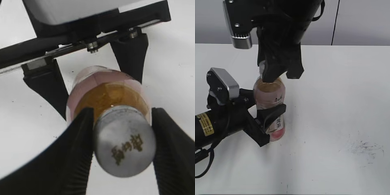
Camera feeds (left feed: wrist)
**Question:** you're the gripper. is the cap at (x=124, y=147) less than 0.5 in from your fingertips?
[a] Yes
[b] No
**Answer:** b

